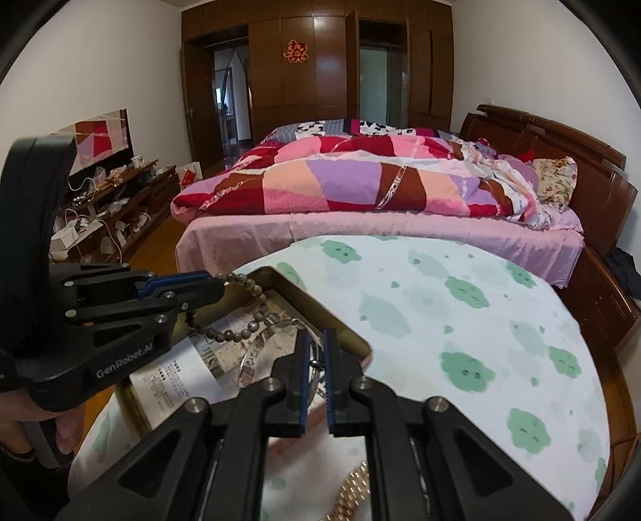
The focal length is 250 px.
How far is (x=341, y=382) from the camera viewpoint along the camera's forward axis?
0.080 metres

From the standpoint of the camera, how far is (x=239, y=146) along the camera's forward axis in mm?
3947

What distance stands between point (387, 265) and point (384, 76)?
3960mm

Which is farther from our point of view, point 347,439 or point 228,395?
point 228,395

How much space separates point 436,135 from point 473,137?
0.546m

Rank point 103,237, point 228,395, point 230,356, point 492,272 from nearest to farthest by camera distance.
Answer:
1. point 228,395
2. point 230,356
3. point 492,272
4. point 103,237

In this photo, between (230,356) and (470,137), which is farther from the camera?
(470,137)

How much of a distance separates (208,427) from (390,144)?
1160mm

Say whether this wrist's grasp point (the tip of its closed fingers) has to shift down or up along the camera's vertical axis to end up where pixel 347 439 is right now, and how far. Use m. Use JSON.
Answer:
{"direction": "down", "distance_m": 0.098}

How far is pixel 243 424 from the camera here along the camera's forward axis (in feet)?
0.192

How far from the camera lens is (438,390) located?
0.190 m

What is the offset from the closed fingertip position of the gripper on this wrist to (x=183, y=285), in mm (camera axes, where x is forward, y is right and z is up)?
(11, -83, 29)

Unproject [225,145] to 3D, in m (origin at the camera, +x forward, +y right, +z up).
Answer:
(3.511, -1.456, 2.130)

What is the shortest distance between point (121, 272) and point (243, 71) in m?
4.693

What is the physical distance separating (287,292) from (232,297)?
0.059 m

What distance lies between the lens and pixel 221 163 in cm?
335.9

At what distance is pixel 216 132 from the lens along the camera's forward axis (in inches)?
127.00

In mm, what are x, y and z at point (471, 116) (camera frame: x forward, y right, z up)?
(1787, 1678, 1668)

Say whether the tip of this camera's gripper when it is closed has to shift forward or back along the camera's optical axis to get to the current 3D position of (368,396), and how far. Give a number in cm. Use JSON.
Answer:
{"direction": "back", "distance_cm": 5.8}

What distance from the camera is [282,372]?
0.286 feet

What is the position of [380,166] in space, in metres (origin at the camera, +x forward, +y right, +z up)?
(0.788, 0.240, 0.377)

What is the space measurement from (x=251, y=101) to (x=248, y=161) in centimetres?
218.7

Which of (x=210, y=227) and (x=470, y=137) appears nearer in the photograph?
(x=210, y=227)

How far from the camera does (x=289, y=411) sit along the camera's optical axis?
70 millimetres

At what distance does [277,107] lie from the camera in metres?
2.533

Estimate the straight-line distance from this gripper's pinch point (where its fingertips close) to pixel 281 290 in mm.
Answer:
147

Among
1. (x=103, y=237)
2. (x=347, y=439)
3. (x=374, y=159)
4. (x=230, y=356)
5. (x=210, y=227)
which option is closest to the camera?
(x=347, y=439)
